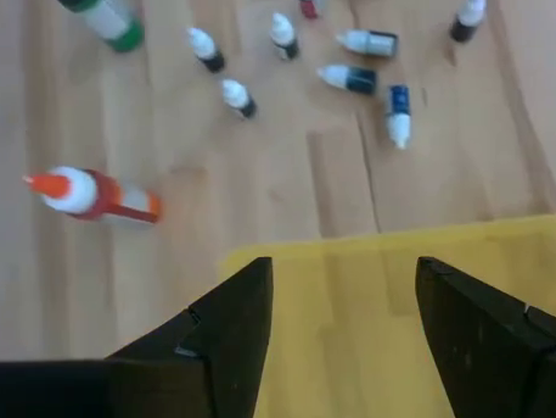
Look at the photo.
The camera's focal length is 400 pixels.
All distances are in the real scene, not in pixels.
### How far off is the spot at pixel (262, 33) from the spot at pixel (539, 329)? Tell me briefly.
Roughly 34.0 cm.

### How far off is the spot at pixel (481, 28) from the spot at pixel (504, 411)? Tell me briefly.
Roughly 33.0 cm.

### How far off is the spot at pixel (376, 144) from the spot at pixel (186, 252)? Tell me briefly.
Roughly 17.9 cm.

### is the spot at pixel (504, 411) behind the spot at pixel (399, 67) depth-wise
Reply YES or NO.
NO

### Does the spot at pixel (481, 28) lie beyond 20 cm of the camera? Reply YES or NO.
YES

### Is the distance from the camera to the spot at pixel (539, 329) smaller than the distance from the camera to the spot at pixel (262, 33)? Reply YES or NO.
YES

### What's the camera's distance to the spot at pixel (186, 252)? Answer in a sentence.
It's about 33.5 cm away.

